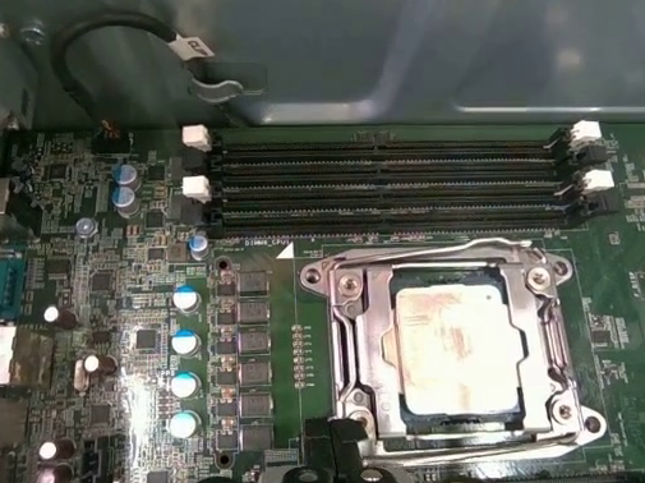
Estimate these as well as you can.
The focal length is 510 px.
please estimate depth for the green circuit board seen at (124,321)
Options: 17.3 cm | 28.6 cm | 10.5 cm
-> 17.3 cm
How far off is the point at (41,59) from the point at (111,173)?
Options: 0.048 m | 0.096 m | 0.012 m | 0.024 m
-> 0.048 m
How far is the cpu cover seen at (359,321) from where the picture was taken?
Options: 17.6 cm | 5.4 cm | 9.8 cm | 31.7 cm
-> 17.6 cm
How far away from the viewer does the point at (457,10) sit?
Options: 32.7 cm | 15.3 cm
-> 15.3 cm
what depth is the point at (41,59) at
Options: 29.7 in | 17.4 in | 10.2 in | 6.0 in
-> 6.0 in
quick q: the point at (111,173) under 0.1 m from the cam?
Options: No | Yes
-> No
